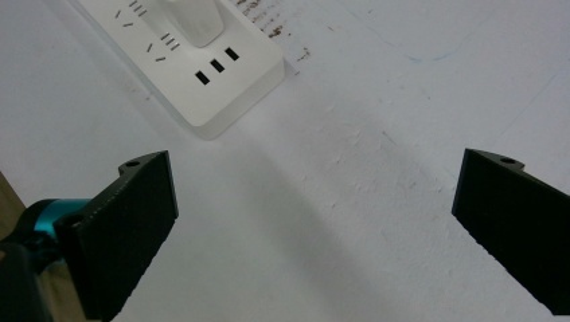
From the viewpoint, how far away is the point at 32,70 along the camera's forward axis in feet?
0.81

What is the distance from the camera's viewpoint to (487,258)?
0.656 ft

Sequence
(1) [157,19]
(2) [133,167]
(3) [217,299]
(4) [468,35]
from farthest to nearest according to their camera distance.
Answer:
1. (4) [468,35]
2. (1) [157,19]
3. (3) [217,299]
4. (2) [133,167]

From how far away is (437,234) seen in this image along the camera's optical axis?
20.5 centimetres

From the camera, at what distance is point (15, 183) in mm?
221

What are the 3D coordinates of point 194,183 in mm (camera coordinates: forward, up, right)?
(218, -17, -67)

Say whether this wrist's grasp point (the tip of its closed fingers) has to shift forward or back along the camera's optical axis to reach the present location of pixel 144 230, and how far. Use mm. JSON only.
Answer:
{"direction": "back", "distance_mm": 33}

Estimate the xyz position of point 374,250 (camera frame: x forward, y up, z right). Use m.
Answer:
(0.203, -0.063, 0.063)

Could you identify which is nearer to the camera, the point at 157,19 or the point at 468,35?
the point at 157,19

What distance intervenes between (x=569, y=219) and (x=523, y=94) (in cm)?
22.0

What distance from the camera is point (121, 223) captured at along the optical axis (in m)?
0.07

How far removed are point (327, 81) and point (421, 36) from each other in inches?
3.56

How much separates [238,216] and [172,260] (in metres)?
0.06

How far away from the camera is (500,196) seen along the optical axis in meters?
0.08

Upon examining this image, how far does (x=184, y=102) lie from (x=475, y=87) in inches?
8.82

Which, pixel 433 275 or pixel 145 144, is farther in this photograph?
pixel 145 144

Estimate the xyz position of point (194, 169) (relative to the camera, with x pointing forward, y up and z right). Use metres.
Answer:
(0.221, -0.007, -0.068)

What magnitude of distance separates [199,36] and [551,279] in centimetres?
21.9

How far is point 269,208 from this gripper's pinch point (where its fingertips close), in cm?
10.5

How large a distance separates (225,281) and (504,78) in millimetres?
266

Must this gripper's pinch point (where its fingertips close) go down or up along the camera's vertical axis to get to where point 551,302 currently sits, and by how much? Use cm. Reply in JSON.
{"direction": "down", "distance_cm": 2.6}

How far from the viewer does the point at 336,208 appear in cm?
21.1

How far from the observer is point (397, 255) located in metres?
0.20

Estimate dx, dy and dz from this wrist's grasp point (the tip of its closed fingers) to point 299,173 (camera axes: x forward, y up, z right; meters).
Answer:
(0.105, -0.003, 0.002)

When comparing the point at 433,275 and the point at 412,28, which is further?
the point at 412,28

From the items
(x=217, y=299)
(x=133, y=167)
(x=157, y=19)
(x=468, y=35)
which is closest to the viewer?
(x=133, y=167)

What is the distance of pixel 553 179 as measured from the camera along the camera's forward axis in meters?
0.21
